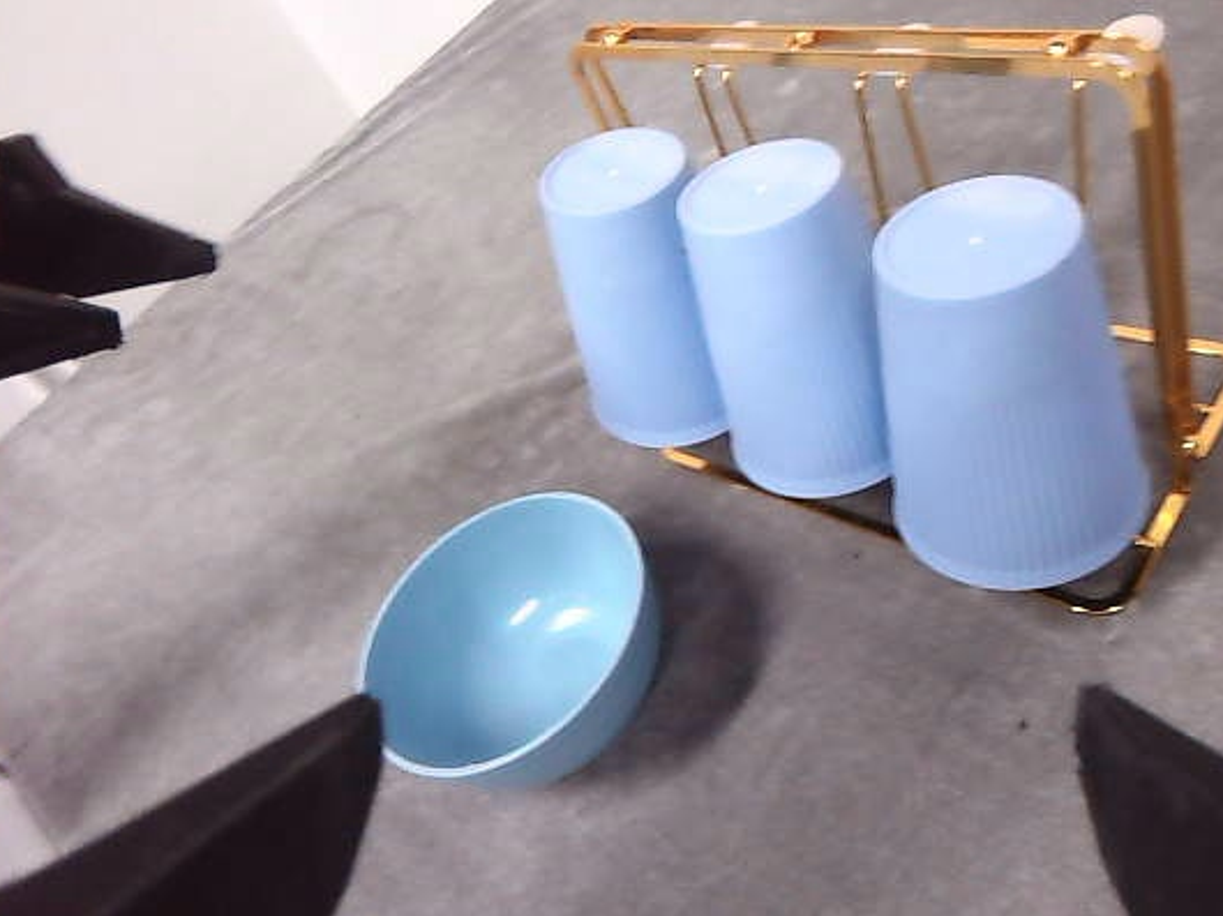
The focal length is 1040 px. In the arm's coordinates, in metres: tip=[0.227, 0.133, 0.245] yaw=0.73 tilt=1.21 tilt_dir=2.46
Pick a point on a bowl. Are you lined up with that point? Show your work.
Bowl: at (513, 644)
Spot straight below the gripper: below the image
Gap right in the image ≈ -0.181 m
Gap up in the image ≈ 0.198 m
Image right, in the arm's axes = (cos(yaw), sin(yaw)) = (cos(0.73), sin(0.73)) = (0.745, 0.667)
Image up, in the arm's axes = (-sin(yaw), cos(yaw)) = (-0.667, 0.745)
Move = gap right · image right + gap up · image up = -0.181 · (0.745, 0.667) + 0.198 · (-0.667, 0.745) = (-0.267, 0.027) m
Target = tip + move = (0.227, 0.133) + (-0.267, 0.027) = (-0.040, 0.160) m
Distance to move = √((-0.267)² + 0.027²) = 0.268 m
Lined up (within 0.02 m)? 0.268 ≥ 0.02, so no
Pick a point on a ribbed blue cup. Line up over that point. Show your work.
Ribbed blue cup: at (1021, 471)
Spot straight below the gripper: below the image
Gap right in the image ≈ 0.037 m
Gap up in the image ≈ 0.149 m
Image right, in the arm's axes = (cos(yaw), sin(yaw)) = (cos(0.73), sin(0.73)) = (0.745, 0.667)
Image up, in the arm's axes = (-sin(yaw), cos(yaw)) = (-0.667, 0.745)
Move = gap right · image right + gap up · image up = 0.037 · (0.745, 0.667) + 0.149 · (-0.667, 0.745) = (-0.072, 0.136) m
Target = tip + move = (0.227, 0.133) + (-0.072, 0.136) = (0.155, 0.269) m
Distance to move = √((-0.072)² + 0.136²) = 0.154 m
Lined up before moving (within 0.02 m)? 0.154 ≥ 0.02, so no
